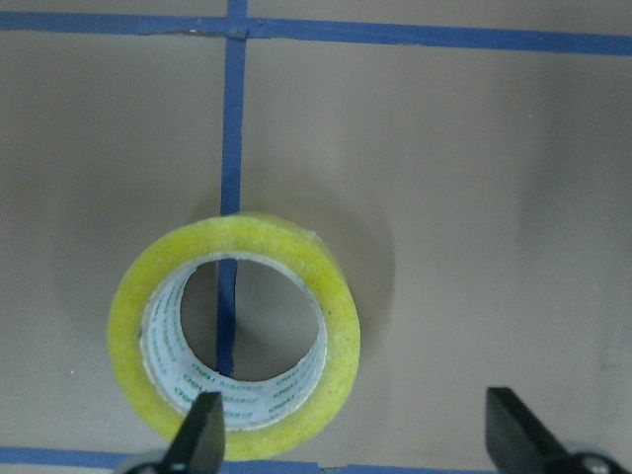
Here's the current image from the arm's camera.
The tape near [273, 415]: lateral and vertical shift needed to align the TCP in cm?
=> 3.2 to the left, 2.9 down
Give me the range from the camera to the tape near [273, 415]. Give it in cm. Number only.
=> 20.9
